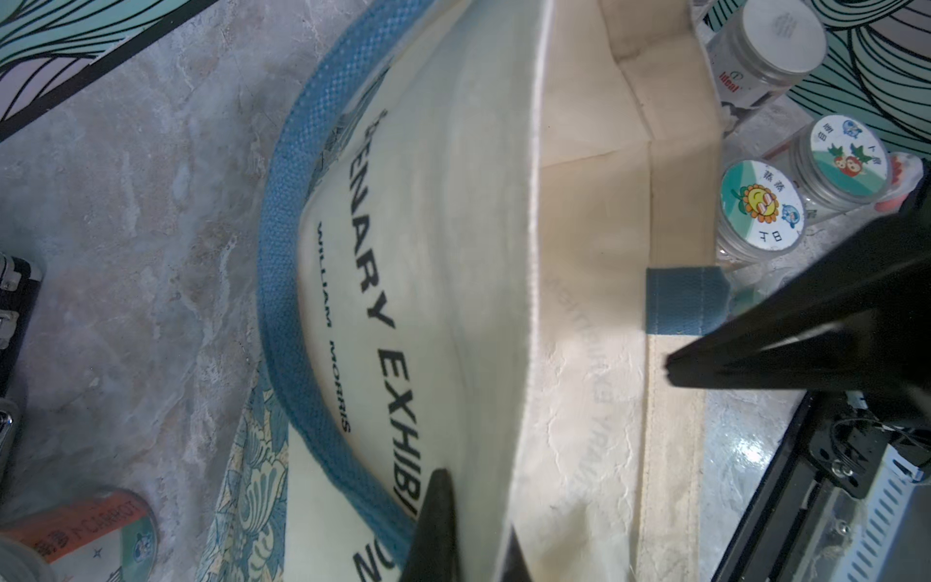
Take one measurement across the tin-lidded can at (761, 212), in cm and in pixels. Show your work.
Real size ≈ 8.0 cm
Opposite edges: (761, 161), (761, 261)
Apparent size = 261 - 161 = 100 px
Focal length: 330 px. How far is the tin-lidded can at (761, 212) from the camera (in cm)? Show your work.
Depth = focal length · real size / apparent size = 330 · 8.0 / 100 = 26.4 cm
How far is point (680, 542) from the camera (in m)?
0.253
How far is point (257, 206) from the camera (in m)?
0.298
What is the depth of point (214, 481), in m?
0.256
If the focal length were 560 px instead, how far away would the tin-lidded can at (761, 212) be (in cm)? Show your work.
Depth = focal length · real size / apparent size = 560 · 8.0 / 100 = 44.8 cm
